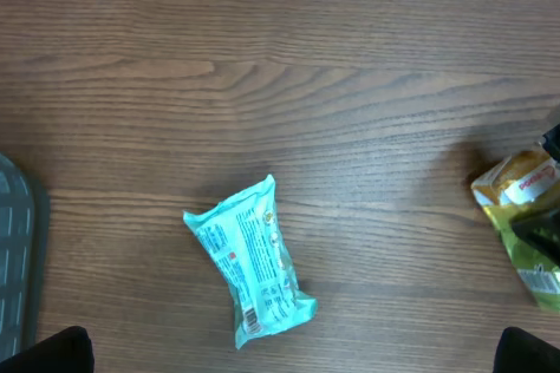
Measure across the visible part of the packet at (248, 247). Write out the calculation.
Real size ≈ 11.9 cm
Edges: (228, 198), (283, 331)
Apparent size = √((283 - 228)² + (331 - 198)²) = 144 px
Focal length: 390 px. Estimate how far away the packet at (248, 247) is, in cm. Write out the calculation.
Depth = focal length · real size / apparent size = 390 · 11.9 / 144 = 32.2 cm
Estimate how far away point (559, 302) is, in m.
0.297
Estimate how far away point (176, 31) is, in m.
0.346
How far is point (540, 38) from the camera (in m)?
0.341
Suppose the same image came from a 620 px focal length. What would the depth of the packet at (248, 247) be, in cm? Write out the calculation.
Depth = focal length · real size / apparent size = 620 · 11.9 / 144 = 51.2 cm
